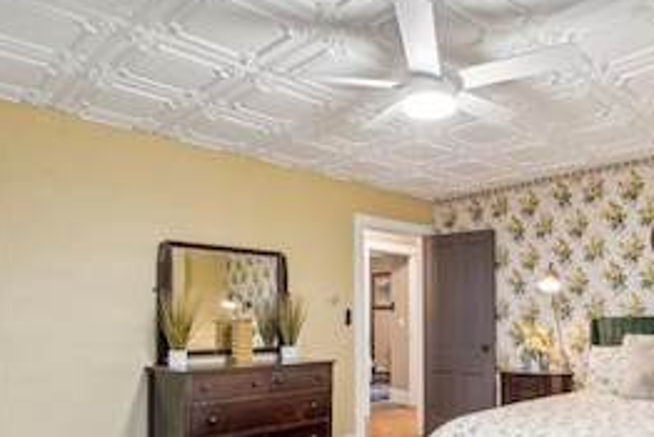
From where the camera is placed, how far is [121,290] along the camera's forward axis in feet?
14.6

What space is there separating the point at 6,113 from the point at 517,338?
14.1 ft

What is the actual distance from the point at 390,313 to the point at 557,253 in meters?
4.33

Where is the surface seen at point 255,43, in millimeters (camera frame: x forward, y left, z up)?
(3216, 288, 789)

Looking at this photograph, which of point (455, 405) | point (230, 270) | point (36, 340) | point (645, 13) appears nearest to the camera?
point (645, 13)

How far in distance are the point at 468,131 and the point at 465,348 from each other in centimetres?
250

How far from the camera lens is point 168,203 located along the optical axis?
15.5 ft

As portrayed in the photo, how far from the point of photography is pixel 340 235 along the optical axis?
5693mm

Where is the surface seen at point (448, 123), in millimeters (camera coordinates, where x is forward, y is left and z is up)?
(4165, -865, 600)

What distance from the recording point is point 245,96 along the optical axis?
388cm

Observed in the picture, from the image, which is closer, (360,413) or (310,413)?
(310,413)

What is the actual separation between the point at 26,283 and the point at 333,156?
7.60 feet

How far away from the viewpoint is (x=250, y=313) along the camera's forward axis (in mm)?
4877

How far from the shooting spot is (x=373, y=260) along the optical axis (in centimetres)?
955

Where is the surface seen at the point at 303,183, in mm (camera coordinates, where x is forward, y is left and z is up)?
(5499, 136, 239)

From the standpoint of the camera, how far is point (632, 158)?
474cm

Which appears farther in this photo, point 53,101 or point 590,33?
point 53,101

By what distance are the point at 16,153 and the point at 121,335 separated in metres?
1.28

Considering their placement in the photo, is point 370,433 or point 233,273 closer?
point 233,273

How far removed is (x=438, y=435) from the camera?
3.04 meters

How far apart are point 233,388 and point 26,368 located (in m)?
1.23

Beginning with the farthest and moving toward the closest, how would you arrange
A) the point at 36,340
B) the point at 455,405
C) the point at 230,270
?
the point at 455,405 → the point at 230,270 → the point at 36,340

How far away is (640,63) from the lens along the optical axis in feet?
10.2
